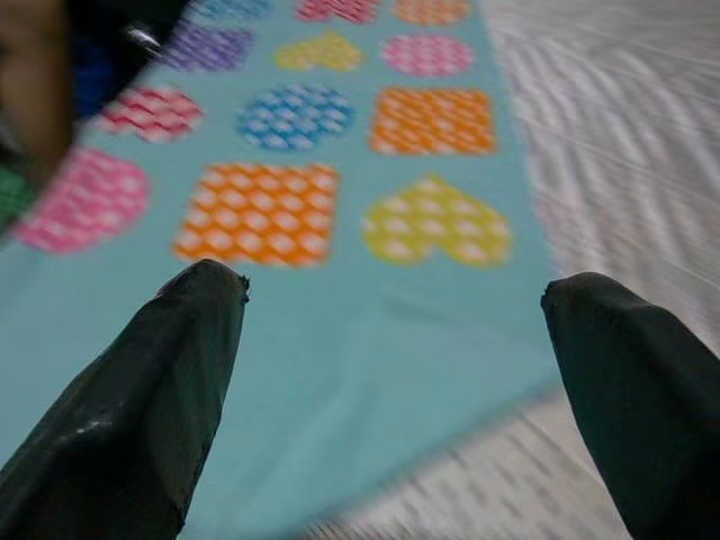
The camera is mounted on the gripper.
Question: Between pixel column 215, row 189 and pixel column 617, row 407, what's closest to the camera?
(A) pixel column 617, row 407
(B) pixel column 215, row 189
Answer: A

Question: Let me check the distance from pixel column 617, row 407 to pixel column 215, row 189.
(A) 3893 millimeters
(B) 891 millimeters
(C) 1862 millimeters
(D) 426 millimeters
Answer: D

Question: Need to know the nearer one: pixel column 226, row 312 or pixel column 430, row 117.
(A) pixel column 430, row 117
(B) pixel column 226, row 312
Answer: B

